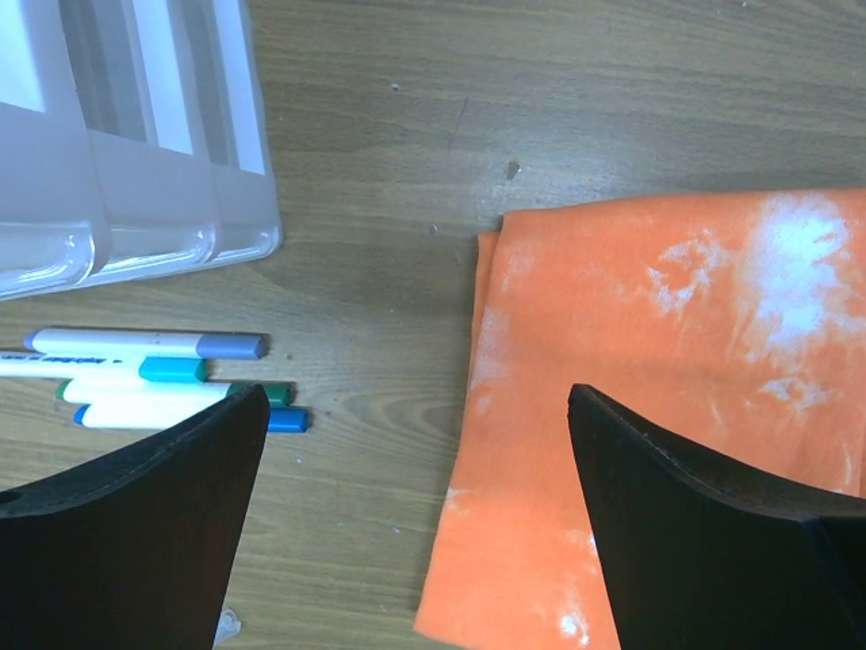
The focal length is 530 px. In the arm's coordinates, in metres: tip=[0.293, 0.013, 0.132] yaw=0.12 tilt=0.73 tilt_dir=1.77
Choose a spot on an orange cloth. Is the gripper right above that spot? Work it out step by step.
Orange cloth: pixel (711, 312)
Spot straight below the gripper: (440, 333)
Error right in the image: about 0.116 m
Error up in the image: about 0.015 m
Image right, in the arm's axes = (cos(yaw), sin(yaw)) = (cos(0.12), sin(0.12)) = (0.993, 0.120)
Image up, in the arm's axes = (-sin(yaw), cos(yaw)) = (-0.120, 0.993)
Move = error right * image right + error up * image up = 0.116 * (0.993, 0.120) + 0.015 * (-0.120, 0.993) = (0.113, 0.029) m
Target = tip + move = (0.293, 0.013) + (0.113, 0.029) = (0.406, 0.042) m
Length of the move = sqrt(0.113^2 + 0.029^2) = 0.117 m
Lined up (within 0.02 m)? 0.117 >= 0.02, so no
